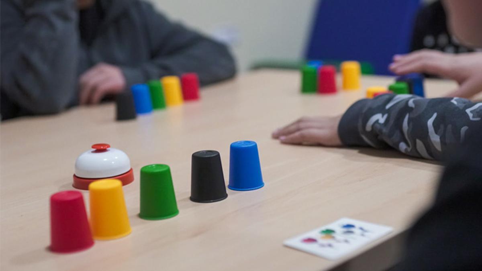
Question: Width across the green cup at (x=157, y=193), please.
Answer: 1.3 inches

Question: How wide does the black cup at (x=207, y=177) measure?
Answer: 1.4 inches

Question: How wide must the gripper open to fit around the blue cup at (x=245, y=167)?
Answer: 1.3 inches

Question: What's the camera's distance to the green cup at (x=157, y=193)?
Answer: 36.2 inches

Question: Grasp planning: width of the upside-down plastic cup at (x=69, y=223)?
Answer: 1.4 inches

Question: In this picture, how far from the camera is the black cup at (x=207, y=177)?
Answer: 37.7 inches

Question: The yellow cup at (x=108, y=210) width?
Answer: 1.4 inches

